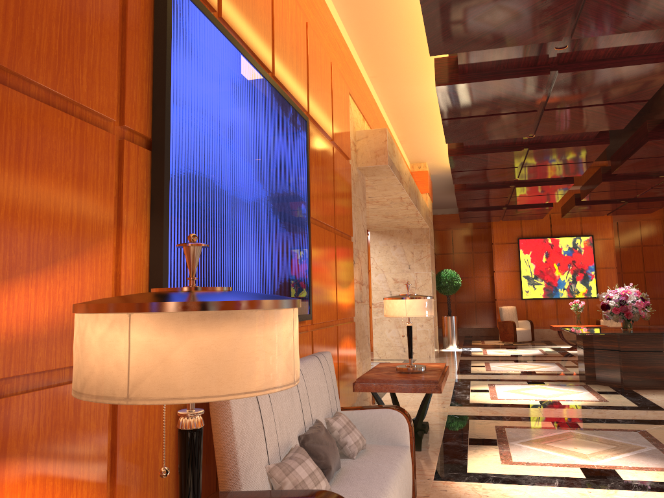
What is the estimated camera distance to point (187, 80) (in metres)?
2.38

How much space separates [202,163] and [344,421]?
1.70 metres

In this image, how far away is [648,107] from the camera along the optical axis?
9108mm

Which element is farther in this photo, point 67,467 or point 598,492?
point 598,492

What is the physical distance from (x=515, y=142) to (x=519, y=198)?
171 inches

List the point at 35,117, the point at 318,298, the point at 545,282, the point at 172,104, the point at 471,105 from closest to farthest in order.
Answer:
the point at 35,117 < the point at 172,104 < the point at 318,298 < the point at 471,105 < the point at 545,282

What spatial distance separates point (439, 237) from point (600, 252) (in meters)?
5.01

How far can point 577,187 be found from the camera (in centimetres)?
1591

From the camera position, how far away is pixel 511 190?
11.3m

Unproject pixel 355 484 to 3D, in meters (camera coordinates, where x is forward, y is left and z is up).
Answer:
(2.70, -0.11, -1.22)

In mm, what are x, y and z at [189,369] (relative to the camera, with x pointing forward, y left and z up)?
(978, 242, -245)

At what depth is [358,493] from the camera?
260 cm

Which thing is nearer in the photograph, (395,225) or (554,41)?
(554,41)

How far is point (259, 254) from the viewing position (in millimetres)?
3093

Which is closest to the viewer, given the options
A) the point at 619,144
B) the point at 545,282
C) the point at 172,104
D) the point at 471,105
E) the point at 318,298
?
the point at 172,104

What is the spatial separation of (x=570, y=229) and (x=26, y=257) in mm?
16353

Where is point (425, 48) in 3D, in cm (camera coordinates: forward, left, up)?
(679, -110, 209)

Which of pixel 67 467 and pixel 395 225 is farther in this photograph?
pixel 395 225

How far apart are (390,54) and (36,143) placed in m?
5.83

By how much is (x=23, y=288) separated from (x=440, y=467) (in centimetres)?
363

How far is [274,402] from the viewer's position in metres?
2.55

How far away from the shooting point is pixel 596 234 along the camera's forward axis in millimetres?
15891

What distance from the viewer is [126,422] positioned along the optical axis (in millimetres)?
1938
